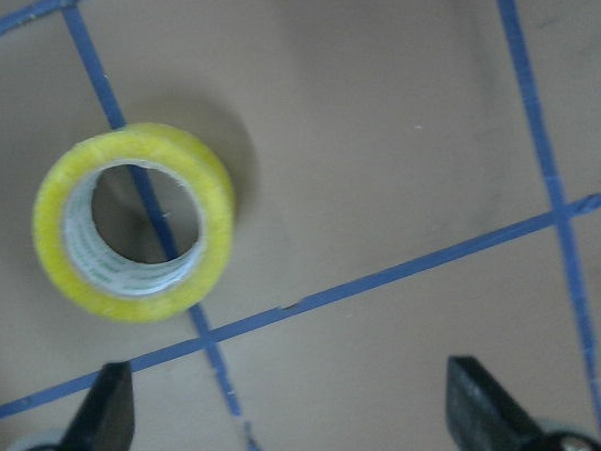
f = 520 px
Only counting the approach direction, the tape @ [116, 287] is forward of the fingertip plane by 14.3 cm.
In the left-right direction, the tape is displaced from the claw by 9.0 cm left.
